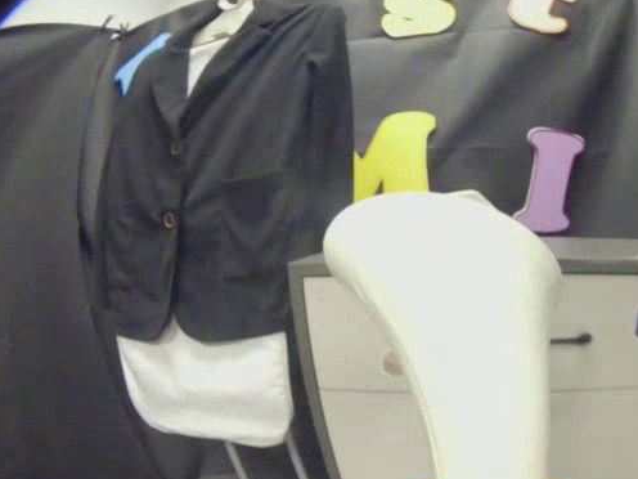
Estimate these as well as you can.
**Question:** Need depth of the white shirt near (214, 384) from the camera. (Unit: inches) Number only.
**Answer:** 21.8

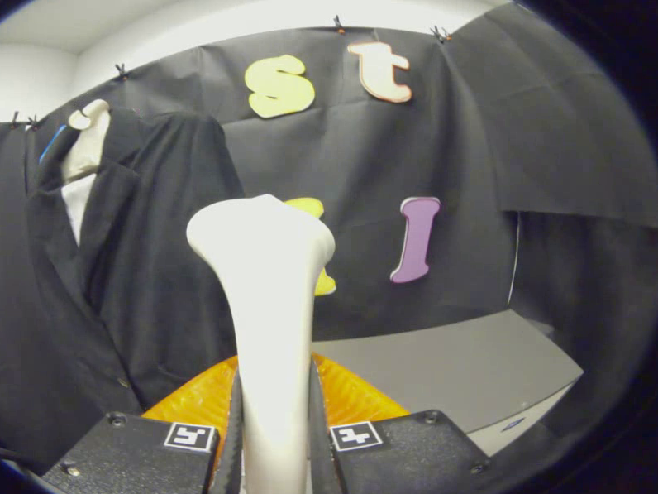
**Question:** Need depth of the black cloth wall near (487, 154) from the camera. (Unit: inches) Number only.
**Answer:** 27.1

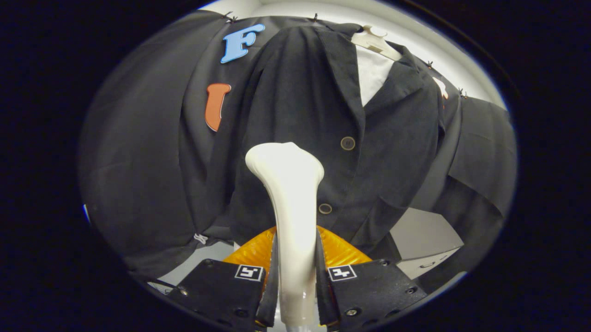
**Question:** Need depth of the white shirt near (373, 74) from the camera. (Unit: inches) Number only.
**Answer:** 6.6

